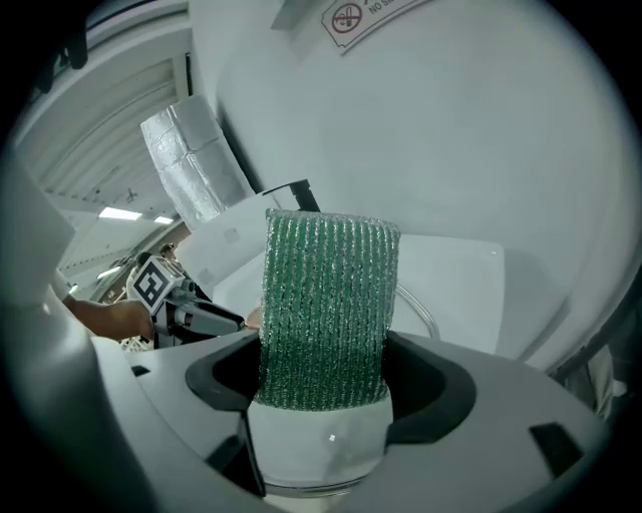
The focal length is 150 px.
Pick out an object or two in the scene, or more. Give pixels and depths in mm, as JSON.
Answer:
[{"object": "green scrub sponge", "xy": [327, 301], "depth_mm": 97}]

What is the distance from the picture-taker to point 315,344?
94mm

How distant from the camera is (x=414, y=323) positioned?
0.152 metres

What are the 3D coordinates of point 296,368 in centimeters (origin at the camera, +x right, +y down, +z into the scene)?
(-1.9, 7.7, 9.0)

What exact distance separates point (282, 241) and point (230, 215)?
65.0cm

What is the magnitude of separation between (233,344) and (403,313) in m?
0.183

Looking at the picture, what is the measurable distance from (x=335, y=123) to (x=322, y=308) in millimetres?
362

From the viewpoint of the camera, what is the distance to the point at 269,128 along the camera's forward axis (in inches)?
16.33

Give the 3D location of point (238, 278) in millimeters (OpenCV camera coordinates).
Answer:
(-326, 81, 526)

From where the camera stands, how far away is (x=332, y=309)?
3.79 inches

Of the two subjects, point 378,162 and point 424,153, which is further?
point 378,162

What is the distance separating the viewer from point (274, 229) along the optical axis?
9.9 centimetres

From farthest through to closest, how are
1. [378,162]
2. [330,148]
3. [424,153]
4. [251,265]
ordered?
[251,265]
[330,148]
[378,162]
[424,153]

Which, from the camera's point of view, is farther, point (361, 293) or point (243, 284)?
point (243, 284)

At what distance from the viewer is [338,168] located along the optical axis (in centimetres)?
33.6

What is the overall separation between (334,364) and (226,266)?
67.4 cm

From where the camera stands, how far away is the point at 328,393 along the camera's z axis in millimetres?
89

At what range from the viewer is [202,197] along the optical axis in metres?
0.544
